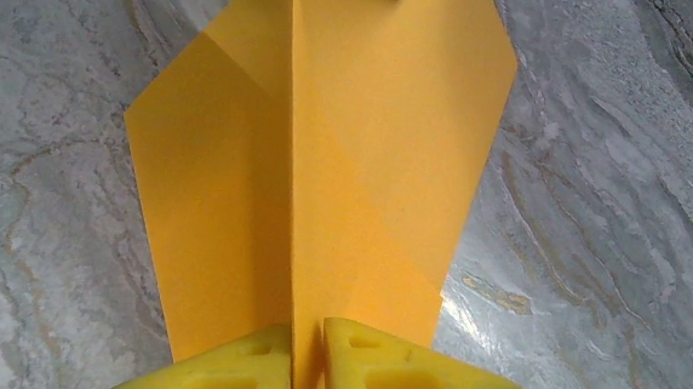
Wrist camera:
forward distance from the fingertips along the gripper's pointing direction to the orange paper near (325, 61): 2.7 centimetres
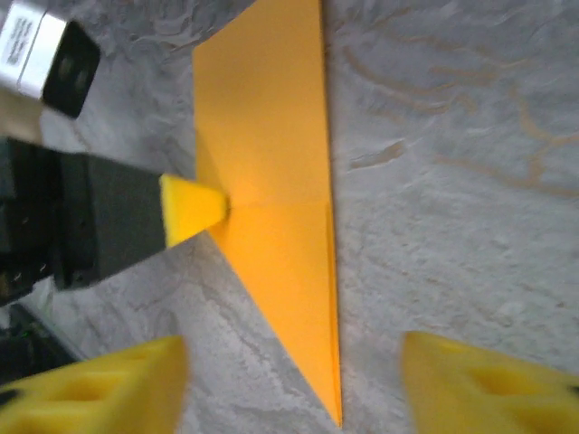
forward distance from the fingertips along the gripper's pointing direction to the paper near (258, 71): 12.6 centimetres
